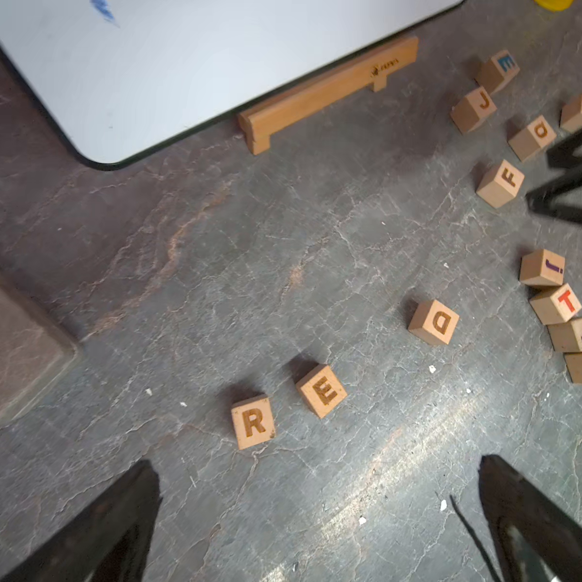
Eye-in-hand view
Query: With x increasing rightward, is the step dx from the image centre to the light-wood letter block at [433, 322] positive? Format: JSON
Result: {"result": "yes"}
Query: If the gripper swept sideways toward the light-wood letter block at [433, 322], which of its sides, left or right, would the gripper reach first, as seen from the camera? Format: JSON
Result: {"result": "left"}
